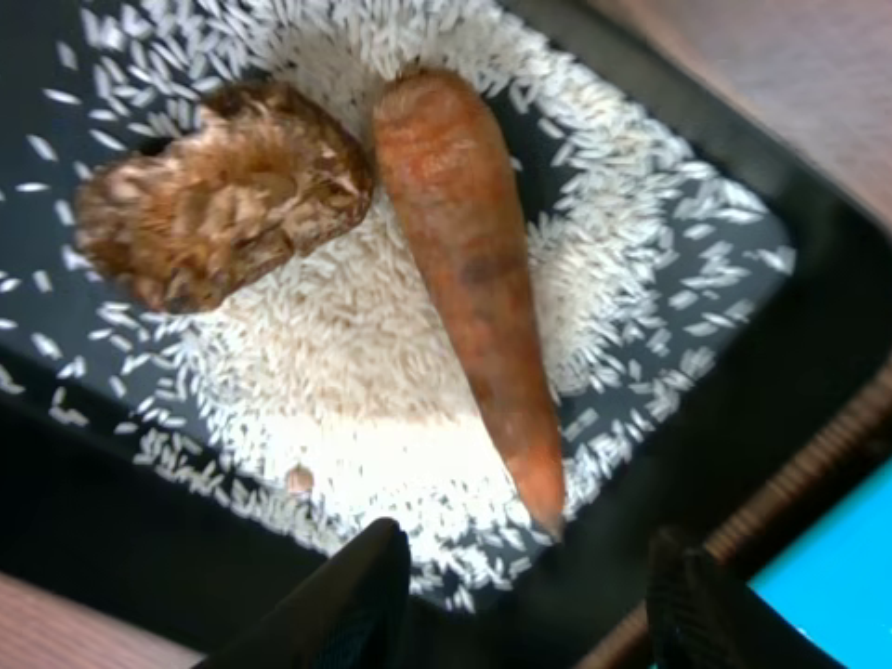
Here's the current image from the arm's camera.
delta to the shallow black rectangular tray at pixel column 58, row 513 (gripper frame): left by 13 cm; down by 5 cm; forward by 6 cm
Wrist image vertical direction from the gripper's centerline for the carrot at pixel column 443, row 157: up
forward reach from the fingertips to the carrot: 5 cm
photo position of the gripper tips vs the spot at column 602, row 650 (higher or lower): higher
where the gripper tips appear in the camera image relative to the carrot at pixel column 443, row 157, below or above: below
